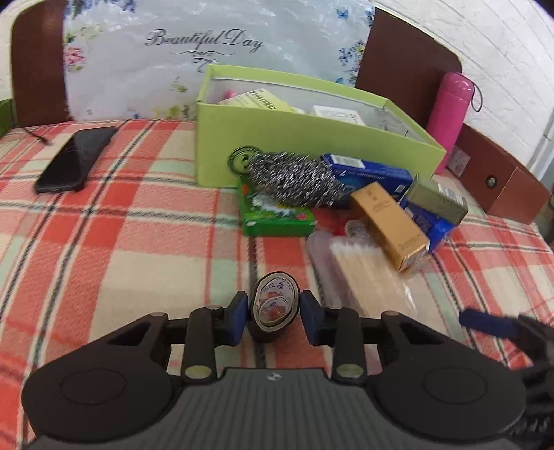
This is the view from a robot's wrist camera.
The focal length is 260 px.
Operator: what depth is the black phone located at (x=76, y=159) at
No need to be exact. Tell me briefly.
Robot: About 9 inches from the camera.
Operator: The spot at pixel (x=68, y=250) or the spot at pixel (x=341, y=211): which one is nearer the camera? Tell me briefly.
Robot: Looks like the spot at pixel (x=68, y=250).
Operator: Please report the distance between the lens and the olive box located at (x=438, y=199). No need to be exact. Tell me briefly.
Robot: The depth is 8 inches.
